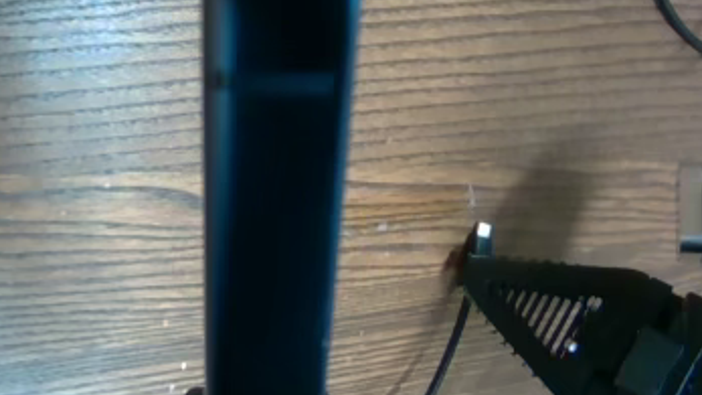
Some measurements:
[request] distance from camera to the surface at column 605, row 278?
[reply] 31.3 cm.
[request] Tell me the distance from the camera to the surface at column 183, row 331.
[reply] 27.4 cm.
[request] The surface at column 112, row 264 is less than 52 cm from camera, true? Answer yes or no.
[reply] Yes.
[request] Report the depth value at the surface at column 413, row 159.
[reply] 32.9 cm.
